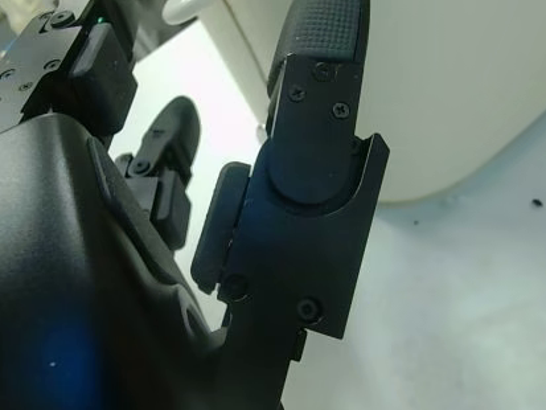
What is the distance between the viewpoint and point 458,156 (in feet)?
0.544

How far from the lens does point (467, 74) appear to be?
15.1 cm

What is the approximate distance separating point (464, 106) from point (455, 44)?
2.3 cm

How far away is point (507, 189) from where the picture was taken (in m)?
0.168

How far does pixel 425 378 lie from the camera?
0.136 meters

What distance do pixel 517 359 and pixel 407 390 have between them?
0.033m

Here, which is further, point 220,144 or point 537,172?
point 220,144

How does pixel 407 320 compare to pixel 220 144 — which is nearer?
pixel 407 320

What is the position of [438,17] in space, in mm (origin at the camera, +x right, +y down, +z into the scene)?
(52, -60, 139)

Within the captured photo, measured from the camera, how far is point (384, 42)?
13.7cm

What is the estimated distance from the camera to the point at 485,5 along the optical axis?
14.4 cm

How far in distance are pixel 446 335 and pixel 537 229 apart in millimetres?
50

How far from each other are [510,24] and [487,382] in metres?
0.119

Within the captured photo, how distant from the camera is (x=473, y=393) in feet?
0.415

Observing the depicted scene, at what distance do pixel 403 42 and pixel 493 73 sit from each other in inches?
1.57

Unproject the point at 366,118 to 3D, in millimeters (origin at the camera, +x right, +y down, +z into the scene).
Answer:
(33, -31, 150)

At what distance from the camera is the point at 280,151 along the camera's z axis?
78 millimetres

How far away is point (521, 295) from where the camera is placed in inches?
5.50

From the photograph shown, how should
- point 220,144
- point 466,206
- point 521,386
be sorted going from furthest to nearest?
point 220,144, point 466,206, point 521,386

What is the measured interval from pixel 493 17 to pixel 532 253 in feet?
0.265

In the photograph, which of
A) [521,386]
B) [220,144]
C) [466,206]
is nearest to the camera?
[521,386]

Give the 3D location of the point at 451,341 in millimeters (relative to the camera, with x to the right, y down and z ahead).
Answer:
(59, 46, 140)
